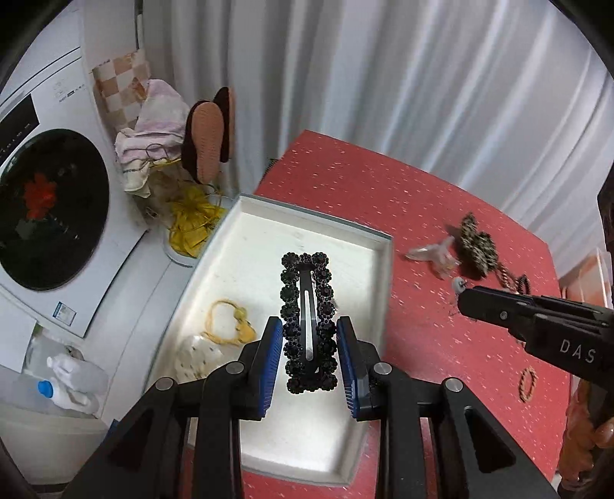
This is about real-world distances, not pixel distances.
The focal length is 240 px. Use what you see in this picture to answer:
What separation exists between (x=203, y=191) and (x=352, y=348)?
107.6cm

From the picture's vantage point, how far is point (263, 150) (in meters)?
0.796

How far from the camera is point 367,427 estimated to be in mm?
178

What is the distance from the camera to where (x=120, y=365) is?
623 mm

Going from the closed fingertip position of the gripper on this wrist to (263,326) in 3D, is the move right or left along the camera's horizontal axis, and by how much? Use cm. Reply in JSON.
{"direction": "left", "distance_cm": 4.8}

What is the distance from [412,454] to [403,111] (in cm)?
73.3

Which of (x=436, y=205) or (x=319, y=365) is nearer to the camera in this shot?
(x=319, y=365)

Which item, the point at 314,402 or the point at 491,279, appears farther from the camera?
the point at 491,279

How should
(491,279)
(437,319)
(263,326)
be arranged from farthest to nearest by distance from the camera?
(491,279) > (437,319) > (263,326)

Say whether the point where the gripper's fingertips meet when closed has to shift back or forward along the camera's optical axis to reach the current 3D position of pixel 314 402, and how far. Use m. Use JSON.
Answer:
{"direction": "forward", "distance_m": 0.077}

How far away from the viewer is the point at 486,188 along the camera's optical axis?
0.584 meters

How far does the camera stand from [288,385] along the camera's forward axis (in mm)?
115

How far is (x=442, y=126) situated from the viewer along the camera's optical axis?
48.9 cm

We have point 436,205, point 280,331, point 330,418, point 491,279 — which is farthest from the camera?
point 436,205

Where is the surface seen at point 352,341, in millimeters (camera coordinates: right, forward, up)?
(19, 99, -35)

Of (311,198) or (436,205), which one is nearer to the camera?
(311,198)

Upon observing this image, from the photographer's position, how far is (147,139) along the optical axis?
1.495 ft

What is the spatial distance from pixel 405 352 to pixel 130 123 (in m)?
0.996

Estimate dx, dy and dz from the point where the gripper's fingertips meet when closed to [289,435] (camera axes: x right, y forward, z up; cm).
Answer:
(-1.9, 5.5, -13.3)

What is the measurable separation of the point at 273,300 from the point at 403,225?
0.234m

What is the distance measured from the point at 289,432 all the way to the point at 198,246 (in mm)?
850

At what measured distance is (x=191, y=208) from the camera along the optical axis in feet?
3.028

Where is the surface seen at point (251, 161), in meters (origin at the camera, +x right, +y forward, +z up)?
(-0.221, 0.831, 0.387)

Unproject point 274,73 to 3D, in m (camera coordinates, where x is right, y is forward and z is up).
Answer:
(-0.106, 0.539, 0.568)

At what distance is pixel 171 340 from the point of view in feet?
0.668

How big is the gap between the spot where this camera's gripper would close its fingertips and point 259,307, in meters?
0.133

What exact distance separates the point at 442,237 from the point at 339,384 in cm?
29.0
